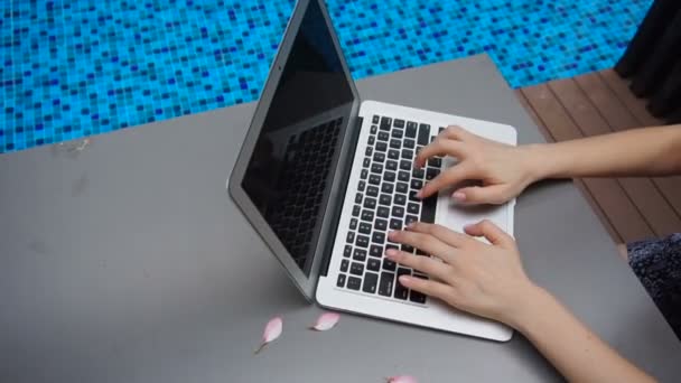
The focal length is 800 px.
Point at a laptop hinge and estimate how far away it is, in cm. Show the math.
Pixel: (341, 201)
Edges: (323, 276), (361, 117)
Size in the image = √((361 − 323)² + (276 − 117)²) = 163 px
True size ≈ 23.0 cm
Depth = focal length × true size / size in the image = 800 × 23.0 / 163 = 112.9 cm
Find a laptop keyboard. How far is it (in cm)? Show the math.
Pixel: (388, 207)
Edges: (372, 292), (403, 120)
Size in the image = √((403 − 372)² + (292 − 120)²) = 175 px
True size ≈ 25.8 cm
Depth = focal length × true size / size in the image = 800 × 25.8 / 175 = 117.9 cm
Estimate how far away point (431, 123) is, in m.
1.259
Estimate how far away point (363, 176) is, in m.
1.204
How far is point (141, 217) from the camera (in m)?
1.180
